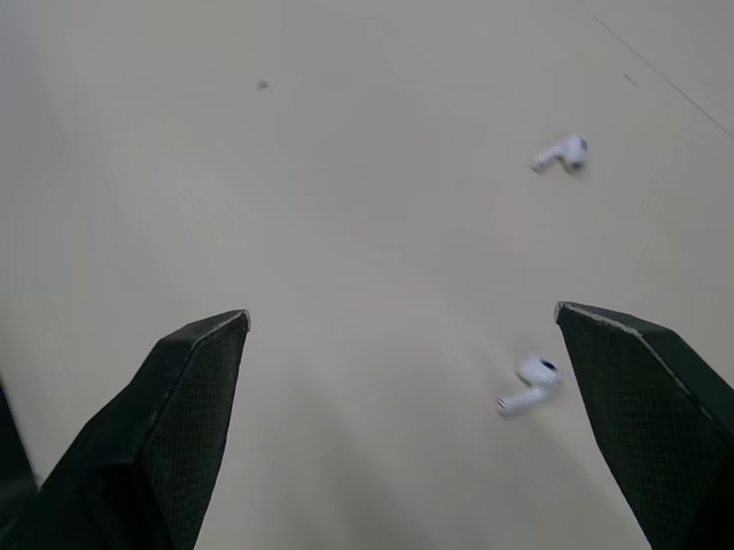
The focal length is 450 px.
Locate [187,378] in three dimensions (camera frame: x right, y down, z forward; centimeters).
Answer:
(-2.8, 1.6, 6.8)

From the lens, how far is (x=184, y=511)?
0.221 ft

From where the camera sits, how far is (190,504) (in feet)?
0.230

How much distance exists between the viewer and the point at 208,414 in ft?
0.254

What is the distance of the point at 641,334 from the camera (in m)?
0.074

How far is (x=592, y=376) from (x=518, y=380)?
0.089 metres

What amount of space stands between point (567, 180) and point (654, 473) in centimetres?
19.2

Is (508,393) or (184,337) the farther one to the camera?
(508,393)

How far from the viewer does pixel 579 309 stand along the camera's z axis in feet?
0.308

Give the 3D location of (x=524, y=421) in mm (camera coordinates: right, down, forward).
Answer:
(58, 54, 166)

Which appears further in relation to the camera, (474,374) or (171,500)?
(474,374)

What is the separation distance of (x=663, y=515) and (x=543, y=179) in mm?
193

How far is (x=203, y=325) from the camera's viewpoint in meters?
0.087

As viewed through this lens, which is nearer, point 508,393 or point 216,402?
point 216,402

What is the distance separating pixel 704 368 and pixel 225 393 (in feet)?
0.270

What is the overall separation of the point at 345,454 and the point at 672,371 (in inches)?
4.14

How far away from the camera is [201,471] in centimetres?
7.4

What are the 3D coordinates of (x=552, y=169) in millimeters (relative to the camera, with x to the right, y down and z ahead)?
(96, -57, 235)

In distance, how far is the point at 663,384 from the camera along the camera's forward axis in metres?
0.066

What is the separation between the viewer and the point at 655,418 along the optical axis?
0.068 meters
